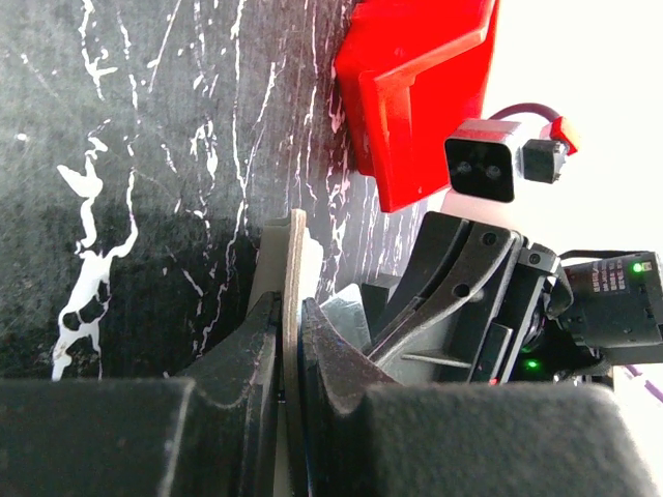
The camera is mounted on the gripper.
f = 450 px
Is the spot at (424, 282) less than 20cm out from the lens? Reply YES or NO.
NO

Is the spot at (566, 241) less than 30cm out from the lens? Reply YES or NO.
NO

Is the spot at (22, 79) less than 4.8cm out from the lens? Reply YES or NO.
NO

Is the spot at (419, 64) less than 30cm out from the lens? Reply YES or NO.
YES

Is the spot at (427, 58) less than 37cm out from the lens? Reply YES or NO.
YES

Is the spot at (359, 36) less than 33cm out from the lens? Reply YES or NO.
YES

